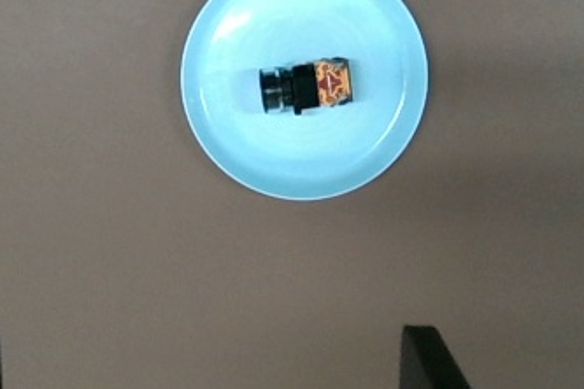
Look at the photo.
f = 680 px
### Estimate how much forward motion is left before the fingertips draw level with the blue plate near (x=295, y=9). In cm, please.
36.9

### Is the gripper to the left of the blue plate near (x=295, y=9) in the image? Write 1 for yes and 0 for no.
1

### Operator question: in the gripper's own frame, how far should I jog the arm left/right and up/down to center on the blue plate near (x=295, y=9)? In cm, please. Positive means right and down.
[4.9, -10.4]

